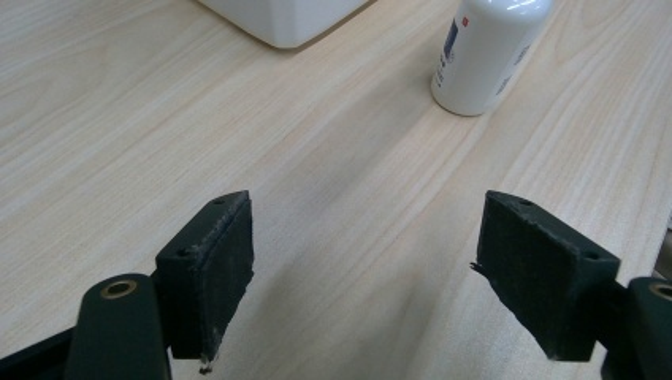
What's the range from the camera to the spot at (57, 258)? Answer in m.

The spot at (57, 258) appears at a camera distance of 0.122 metres.

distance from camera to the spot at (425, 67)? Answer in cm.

The camera sees the spot at (425, 67) at a depth of 17.3 centimetres.

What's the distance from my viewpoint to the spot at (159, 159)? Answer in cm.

From the lens, the spot at (159, 159) is about 14.3 centimetres away.

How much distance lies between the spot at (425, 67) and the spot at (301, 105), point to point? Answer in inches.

A string stretched from the spot at (425, 67) to the spot at (301, 105) would measure 2.6 inches.

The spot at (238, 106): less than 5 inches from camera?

No

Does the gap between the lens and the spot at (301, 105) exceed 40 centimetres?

No

